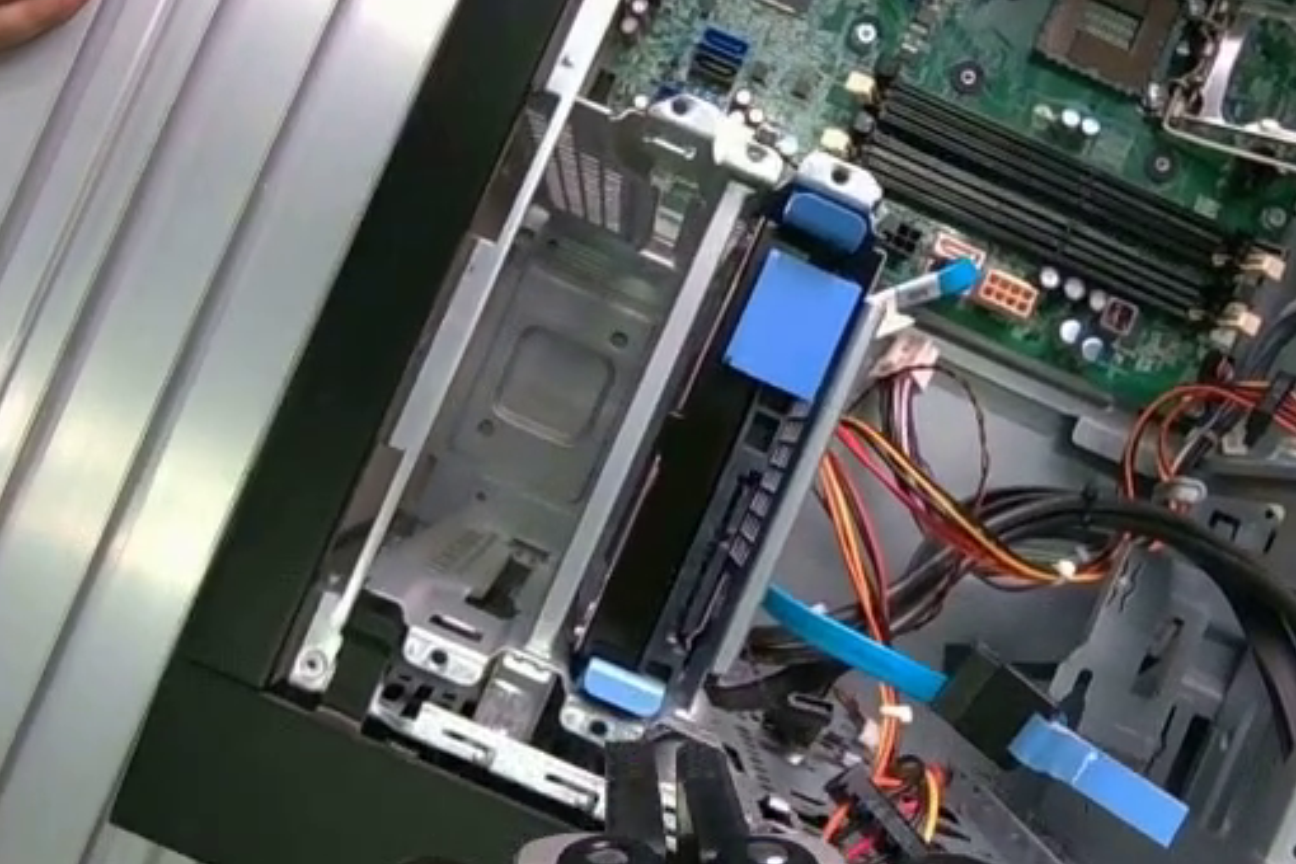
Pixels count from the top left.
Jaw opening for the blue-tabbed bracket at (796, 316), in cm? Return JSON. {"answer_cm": 2.1}
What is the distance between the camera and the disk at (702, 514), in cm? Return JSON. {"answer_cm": 21.1}
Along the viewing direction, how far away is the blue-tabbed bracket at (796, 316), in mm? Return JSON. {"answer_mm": 208}
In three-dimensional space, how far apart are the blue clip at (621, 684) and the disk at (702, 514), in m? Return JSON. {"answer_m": 0.038}
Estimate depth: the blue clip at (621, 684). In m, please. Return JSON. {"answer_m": 0.202}
